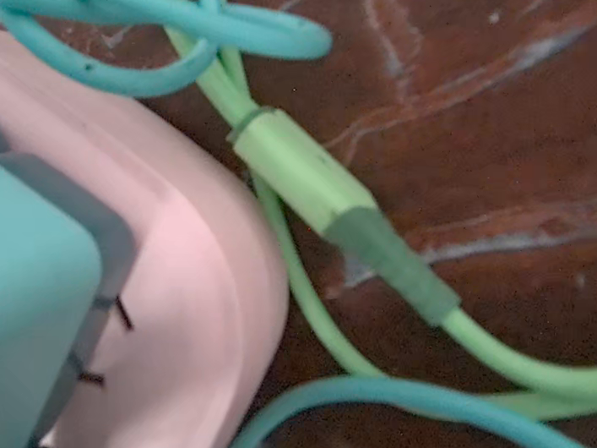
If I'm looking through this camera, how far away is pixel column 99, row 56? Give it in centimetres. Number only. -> 11.5
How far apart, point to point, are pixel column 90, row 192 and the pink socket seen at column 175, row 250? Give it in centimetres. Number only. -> 1.5
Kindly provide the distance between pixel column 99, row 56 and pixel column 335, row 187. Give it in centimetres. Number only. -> 5.9
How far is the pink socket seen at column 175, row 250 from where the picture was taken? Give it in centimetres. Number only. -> 8.4
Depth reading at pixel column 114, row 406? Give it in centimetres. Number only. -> 9.0
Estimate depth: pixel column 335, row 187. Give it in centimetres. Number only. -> 9.3
